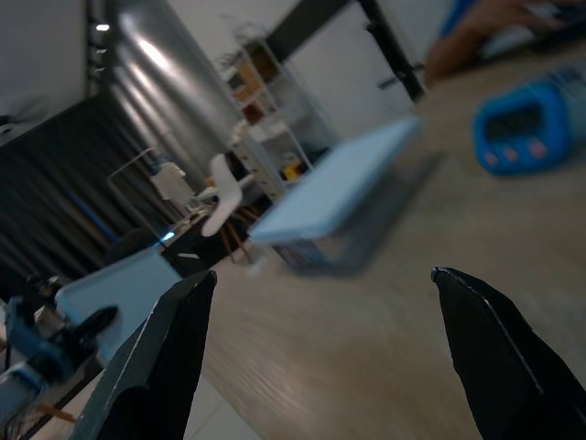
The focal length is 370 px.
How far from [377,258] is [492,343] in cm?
27.7

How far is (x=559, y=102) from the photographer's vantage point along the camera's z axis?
0.266 meters

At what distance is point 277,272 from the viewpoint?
47.3 centimetres

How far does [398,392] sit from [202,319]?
159 mm

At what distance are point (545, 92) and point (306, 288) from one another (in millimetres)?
267

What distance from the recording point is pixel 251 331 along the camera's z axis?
1.271ft

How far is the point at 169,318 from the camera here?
78mm

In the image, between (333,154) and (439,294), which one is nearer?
(439,294)

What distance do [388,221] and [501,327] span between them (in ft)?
1.067

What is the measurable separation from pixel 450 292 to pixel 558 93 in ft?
0.823

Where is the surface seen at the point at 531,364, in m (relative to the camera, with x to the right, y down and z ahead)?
(0.043, 0.027, 0.067)

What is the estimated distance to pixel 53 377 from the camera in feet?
1.496

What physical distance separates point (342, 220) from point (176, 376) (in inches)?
11.64

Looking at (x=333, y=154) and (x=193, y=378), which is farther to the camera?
(x=333, y=154)

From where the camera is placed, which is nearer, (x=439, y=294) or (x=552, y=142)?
(x=439, y=294)

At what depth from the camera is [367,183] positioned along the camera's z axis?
1.233 feet

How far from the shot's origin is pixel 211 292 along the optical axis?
10.1cm

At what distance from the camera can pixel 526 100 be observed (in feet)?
0.916

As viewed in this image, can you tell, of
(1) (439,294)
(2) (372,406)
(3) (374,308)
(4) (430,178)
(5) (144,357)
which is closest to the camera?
(5) (144,357)

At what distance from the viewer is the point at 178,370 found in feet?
0.249

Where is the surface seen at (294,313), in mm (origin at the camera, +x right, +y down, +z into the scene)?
(1, 95, 362)

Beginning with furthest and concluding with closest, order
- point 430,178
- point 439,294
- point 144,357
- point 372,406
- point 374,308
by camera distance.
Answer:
point 430,178 > point 374,308 > point 372,406 > point 439,294 > point 144,357

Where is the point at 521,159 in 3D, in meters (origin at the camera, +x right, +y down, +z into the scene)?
(0.185, -0.045, 0.299)
